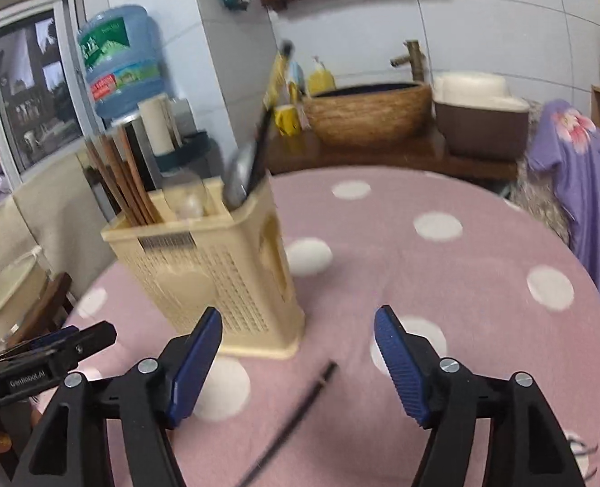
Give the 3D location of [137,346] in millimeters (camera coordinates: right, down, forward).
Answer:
(-203, 130, 288)

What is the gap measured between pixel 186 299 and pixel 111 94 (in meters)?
0.799

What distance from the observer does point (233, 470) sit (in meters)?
0.162

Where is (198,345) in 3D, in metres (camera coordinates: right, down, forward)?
(-0.035, 0.035, 0.088)

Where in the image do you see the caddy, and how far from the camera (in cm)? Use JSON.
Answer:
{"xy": [216, 272], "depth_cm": 18.8}

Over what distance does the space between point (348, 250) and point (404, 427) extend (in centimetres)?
23.2

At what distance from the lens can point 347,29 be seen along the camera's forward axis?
788 mm

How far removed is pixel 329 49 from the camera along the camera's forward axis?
2.847 ft

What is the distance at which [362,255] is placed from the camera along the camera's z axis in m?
0.345

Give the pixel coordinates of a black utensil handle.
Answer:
[268, 114]

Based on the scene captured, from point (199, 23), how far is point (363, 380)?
3.083ft

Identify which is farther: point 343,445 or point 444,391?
point 343,445

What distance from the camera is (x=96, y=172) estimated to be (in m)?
0.820

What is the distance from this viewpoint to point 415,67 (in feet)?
2.367

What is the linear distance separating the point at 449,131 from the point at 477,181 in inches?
5.43

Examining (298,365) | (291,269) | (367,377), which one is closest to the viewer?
(367,377)

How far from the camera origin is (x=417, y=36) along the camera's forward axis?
2.312ft

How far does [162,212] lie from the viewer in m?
0.248

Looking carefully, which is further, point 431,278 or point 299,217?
point 299,217
